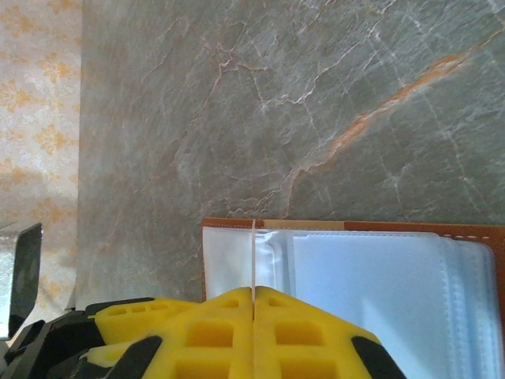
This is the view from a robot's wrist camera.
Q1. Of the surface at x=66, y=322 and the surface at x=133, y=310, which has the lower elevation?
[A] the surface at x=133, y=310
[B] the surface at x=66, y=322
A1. [A]

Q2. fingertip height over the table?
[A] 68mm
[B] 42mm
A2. [B]

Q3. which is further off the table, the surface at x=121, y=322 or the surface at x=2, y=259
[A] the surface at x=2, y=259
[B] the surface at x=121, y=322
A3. [A]

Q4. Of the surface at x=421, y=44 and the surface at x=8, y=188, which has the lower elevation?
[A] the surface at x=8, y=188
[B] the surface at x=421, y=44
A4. [B]

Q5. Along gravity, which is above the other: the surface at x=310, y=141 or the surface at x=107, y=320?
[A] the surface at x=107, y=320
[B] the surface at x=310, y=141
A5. [A]

